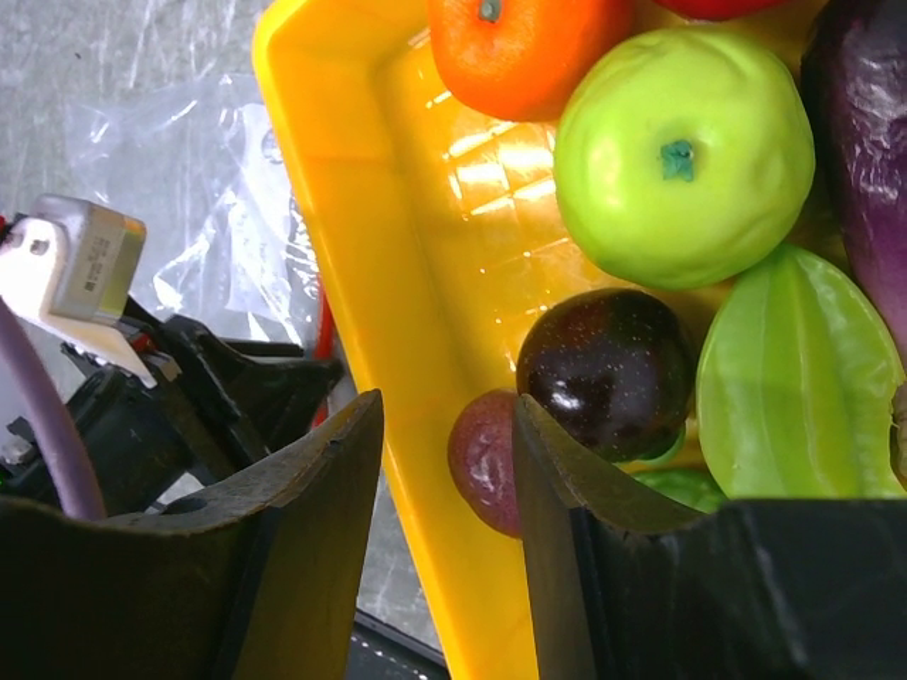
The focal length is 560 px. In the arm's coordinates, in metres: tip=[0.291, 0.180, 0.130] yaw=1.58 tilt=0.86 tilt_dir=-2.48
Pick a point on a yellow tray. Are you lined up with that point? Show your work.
Yellow tray: at (445, 251)
Going straight down, the gripper lands at: (550, 356)
Gap right in the picture ≈ -0.086 m
Gap up in the picture ≈ 0.031 m
Picture right, in the arm's axes = (cos(yaw), sin(yaw)) = (cos(1.58), sin(1.58)) = (-0.009, 1.000)
Picture up, in the arm's axes = (-sin(yaw), cos(yaw)) = (-1.000, -0.009)
Move = gap right * picture right + gap up * picture up = -0.086 * (-0.009, 1.000) + 0.031 * (-1.000, -0.009) = (-0.030, -0.086) m
Target = tip + move = (0.291, 0.180) + (-0.030, -0.086) = (0.261, 0.094) m
Distance to move = sqrt((-0.030)^2 + (-0.086)^2) = 0.091 m
Lined up (within 0.02 m)? 0.091 >= 0.02, so no
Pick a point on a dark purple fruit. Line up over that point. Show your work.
Dark purple fruit: at (605, 361)
Going straight down, the gripper lands at: (550, 356)
Gap right in the picture ≈ 0.019 m
Gap up in the picture ≈ 0.001 m
Picture right, in the arm's axes = (cos(yaw), sin(yaw)) = (cos(1.58), sin(1.58)) = (-0.009, 1.000)
Picture up, in the arm's axes = (-sin(yaw), cos(yaw)) = (-1.000, -0.009)
Move = gap right * picture right + gap up * picture up = 0.019 * (-0.009, 1.000) + 0.001 * (-1.000, -0.009) = (-0.001, 0.019) m
Target = tip + move = (0.291, 0.180) + (-0.001, 0.019) = (0.290, 0.199) m
Distance to move = sqrt((-0.001)^2 + 0.019^2) = 0.019 m
Lined up before the move (within 0.02 m)? 0.019 < 0.02, so yes
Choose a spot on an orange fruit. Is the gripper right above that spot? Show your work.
Orange fruit: at (512, 57)
Going straight down, the gripper lands at: (550, 356)
Gap right in the picture ≈ -0.019 m
Gap up in the picture ≈ 0.101 m
Picture right, in the arm's axes = (cos(yaw), sin(yaw)) = (cos(1.58), sin(1.58)) = (-0.009, 1.000)
Picture up, in the arm's axes = (-sin(yaw), cos(yaw)) = (-1.000, -0.009)
Move = gap right * picture right + gap up * picture up = -0.019 * (-0.009, 1.000) + 0.101 * (-1.000, -0.009) = (-0.101, -0.020) m
Target = tip + move = (0.291, 0.180) + (-0.101, -0.020) = (0.190, 0.160) m
Distance to move = sqrt((-0.101)^2 + (-0.020)^2) = 0.103 m
Lined up (within 0.02 m)? 0.103 >= 0.02, so no
